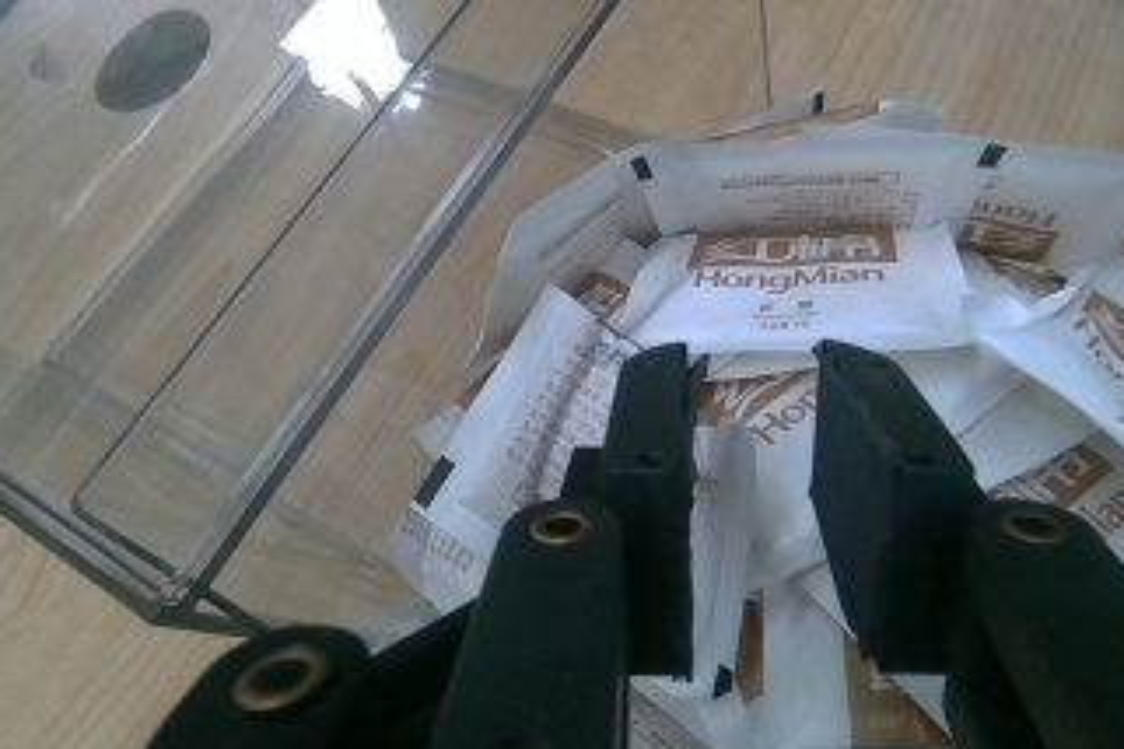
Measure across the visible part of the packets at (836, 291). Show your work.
Actual size ≈ 6.6 cm
Edge pixels: (627, 300), (966, 286)
Apparent size = √((966 - 627)² + (300 - 286)²) = 339 px
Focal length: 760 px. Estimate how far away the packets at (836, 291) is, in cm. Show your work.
Distance = focal length × actual size / apparent size = 760 × 6.6 / 339 = 14.8 cm
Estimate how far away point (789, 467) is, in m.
0.131
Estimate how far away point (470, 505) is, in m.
0.141
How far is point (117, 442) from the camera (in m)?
0.229
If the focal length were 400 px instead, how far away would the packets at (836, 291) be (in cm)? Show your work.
Distance = focal length × actual size / apparent size = 400 × 6.6 / 339 = 7.8 cm
